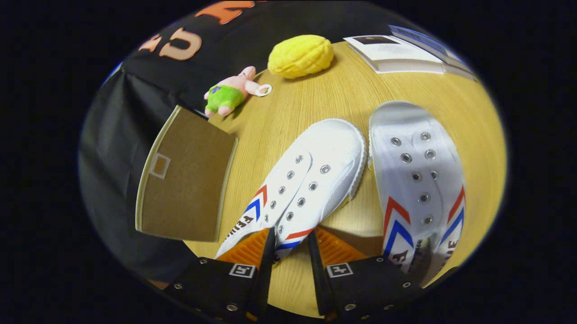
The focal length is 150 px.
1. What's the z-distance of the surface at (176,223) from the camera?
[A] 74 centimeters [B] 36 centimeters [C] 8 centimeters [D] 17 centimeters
D
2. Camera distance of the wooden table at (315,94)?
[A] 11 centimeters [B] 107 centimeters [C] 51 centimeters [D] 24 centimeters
D
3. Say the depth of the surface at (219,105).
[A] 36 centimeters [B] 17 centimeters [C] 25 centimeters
A
